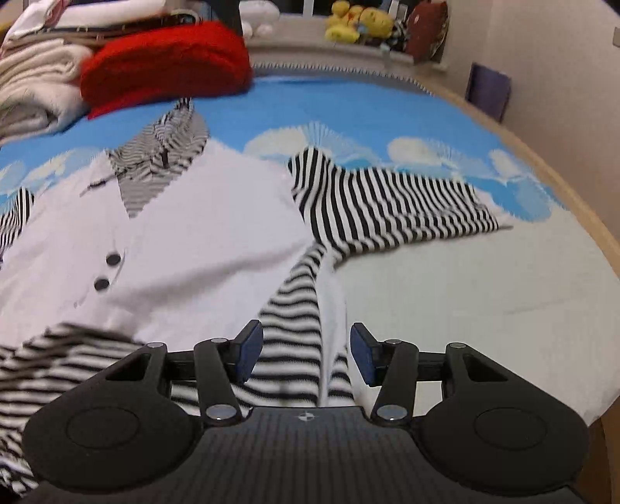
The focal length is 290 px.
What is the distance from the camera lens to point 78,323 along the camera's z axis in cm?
20.8

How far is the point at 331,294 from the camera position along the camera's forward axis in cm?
27.7

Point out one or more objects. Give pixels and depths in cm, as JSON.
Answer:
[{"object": "red garment", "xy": [167, 65], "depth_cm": 62.0}]

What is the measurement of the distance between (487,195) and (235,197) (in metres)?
0.456

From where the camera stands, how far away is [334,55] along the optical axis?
3.536 ft

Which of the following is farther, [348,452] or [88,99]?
[88,99]

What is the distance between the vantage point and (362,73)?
1.100 metres

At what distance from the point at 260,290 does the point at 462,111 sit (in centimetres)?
105.5

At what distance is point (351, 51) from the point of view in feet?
3.500

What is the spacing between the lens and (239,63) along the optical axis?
697 mm

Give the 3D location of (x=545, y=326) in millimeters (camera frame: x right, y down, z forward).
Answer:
(322, 87, 284)

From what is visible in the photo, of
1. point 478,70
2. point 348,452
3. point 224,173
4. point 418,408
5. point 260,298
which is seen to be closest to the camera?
point 348,452

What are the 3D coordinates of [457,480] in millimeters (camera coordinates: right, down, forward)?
(27, 39, 35)

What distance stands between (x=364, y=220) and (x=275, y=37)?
3.959 ft

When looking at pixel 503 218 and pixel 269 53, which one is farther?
pixel 269 53

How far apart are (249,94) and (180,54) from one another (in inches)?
10.14

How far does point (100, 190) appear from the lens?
1.279 feet

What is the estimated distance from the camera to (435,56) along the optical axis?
3.492ft
